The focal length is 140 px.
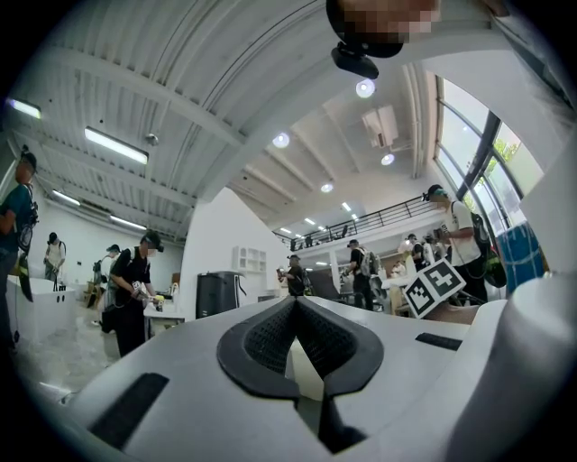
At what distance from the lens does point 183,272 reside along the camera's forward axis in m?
1.814

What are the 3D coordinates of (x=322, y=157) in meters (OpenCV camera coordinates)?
(1.351, -3.170, 5.463)

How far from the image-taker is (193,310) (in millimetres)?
1664

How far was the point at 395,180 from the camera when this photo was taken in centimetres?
523.8

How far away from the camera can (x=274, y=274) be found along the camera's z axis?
4208mm

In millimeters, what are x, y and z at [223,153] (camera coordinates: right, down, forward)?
(-999, -1119, 1728)

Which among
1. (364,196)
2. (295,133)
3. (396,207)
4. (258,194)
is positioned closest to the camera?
(295,133)

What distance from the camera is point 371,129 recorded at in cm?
334.1

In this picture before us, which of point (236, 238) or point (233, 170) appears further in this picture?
point (236, 238)

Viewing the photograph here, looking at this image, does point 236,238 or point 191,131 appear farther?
point 236,238

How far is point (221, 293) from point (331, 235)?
5.926m

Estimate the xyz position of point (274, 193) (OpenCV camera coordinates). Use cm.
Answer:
(-94.8, -207.1, 753.9)

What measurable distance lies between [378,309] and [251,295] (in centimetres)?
317.4

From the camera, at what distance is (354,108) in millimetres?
3279

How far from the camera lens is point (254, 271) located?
3584 millimetres

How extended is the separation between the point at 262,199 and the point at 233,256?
5305mm

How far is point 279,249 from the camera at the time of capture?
496.6cm

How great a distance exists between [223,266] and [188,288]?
39.21 inches

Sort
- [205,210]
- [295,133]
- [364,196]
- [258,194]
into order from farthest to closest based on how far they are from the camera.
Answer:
[258,194] > [364,196] > [295,133] > [205,210]

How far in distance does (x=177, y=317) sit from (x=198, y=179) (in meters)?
2.202

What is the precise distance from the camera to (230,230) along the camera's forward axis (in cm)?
335.2

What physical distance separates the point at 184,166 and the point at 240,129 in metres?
1.209

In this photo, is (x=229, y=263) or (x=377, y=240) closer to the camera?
(x=229, y=263)
